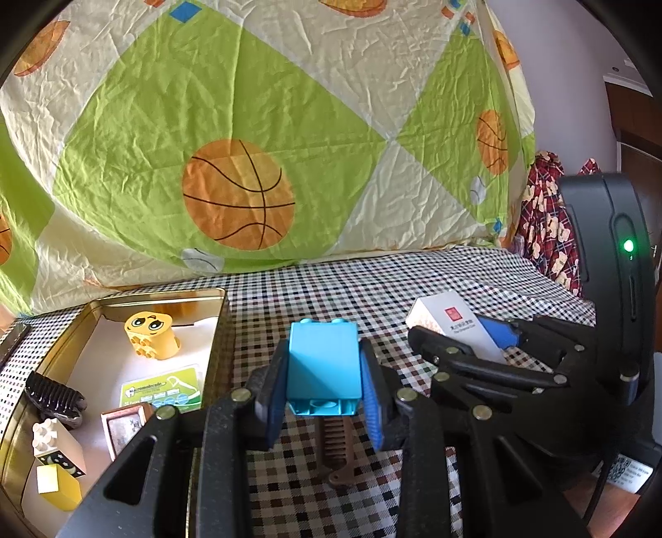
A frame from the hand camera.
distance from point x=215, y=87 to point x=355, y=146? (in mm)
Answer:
Approximately 218mm
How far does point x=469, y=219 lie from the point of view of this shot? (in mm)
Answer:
Approximately 477mm
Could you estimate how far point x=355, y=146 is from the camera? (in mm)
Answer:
Approximately 336mm
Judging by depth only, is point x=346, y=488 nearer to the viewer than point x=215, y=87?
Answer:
Yes
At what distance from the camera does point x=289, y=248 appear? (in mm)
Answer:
Approximately 375mm
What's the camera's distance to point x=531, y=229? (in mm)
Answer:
Approximately 553mm
